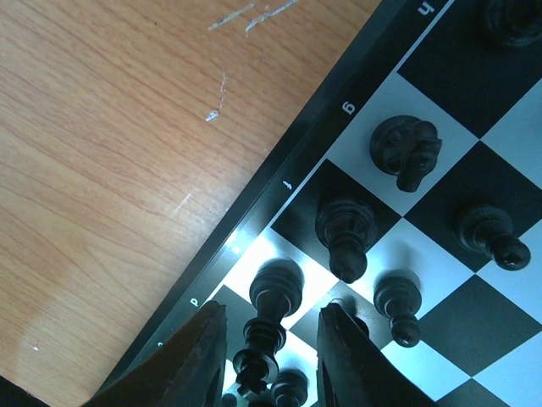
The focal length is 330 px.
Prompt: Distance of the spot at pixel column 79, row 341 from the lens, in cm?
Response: roughly 18.0cm

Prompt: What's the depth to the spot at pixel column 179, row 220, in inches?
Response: roughly 5.6in

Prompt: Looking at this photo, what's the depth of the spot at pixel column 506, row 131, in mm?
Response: roughly 94mm

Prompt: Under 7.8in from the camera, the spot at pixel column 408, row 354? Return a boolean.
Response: true

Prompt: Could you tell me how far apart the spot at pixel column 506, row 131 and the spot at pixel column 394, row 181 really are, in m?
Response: roughly 0.033m

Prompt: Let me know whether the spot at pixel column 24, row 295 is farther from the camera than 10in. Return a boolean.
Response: false

